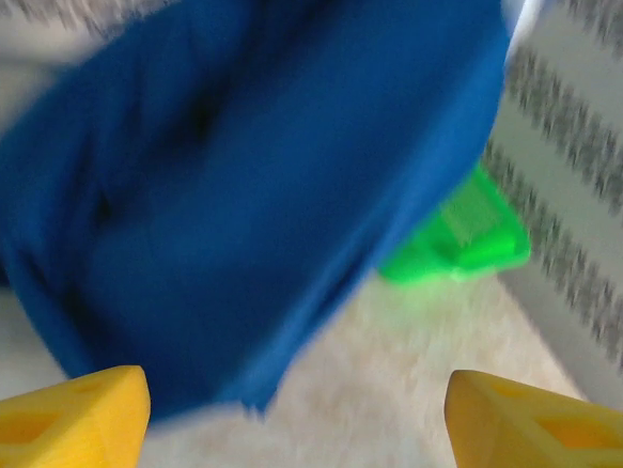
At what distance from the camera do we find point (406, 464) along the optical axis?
1.294 ft

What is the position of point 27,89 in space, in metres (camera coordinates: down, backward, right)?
(-0.148, -0.412, -0.289)

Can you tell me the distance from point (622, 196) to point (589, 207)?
44 mm

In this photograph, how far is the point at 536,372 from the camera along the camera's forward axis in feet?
1.955

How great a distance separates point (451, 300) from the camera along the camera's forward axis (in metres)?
0.587

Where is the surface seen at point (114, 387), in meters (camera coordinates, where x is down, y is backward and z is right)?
(0.029, -0.078, -0.038)

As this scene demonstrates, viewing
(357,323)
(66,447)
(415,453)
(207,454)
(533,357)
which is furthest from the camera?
(533,357)

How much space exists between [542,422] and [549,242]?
0.716 meters

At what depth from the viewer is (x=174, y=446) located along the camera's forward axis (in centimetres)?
29.9

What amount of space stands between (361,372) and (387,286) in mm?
133

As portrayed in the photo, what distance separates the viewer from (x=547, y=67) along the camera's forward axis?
2.207 ft

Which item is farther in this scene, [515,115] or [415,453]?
[515,115]

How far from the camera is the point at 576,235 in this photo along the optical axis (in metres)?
0.667

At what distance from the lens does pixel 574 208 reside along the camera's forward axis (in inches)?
26.24

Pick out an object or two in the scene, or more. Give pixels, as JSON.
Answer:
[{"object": "t-shirt", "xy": [258, 180]}]

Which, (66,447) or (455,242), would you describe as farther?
(455,242)

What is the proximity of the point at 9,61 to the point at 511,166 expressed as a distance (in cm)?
72.7

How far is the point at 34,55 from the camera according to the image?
1.463ft
